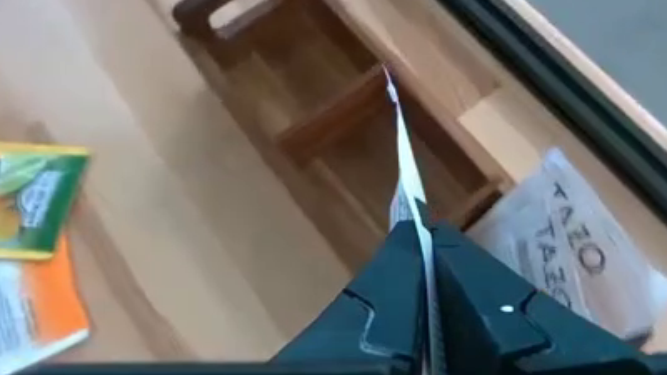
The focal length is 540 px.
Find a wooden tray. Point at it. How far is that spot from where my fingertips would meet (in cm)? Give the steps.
Where the fingertips would meet: pixel (434, 249), depth: about 10.9 cm
Wooden tray: pixel (290, 64), depth: about 31.0 cm
Forward = object depth - fingertip depth = 31.0 - 10.9 = 20.1 cm
Right of the fingertips: about -6.2 cm
Down from the fingertips: about -7.2 cm
Distance = sqrt(forward^2 + right^2 + down^2) = sqrt(20.1^2 + (-6.2)^2 + (-7.2)^2) = 22.2 cm
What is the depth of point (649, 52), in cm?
128.7
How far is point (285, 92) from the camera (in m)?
0.30
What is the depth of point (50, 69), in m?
0.32
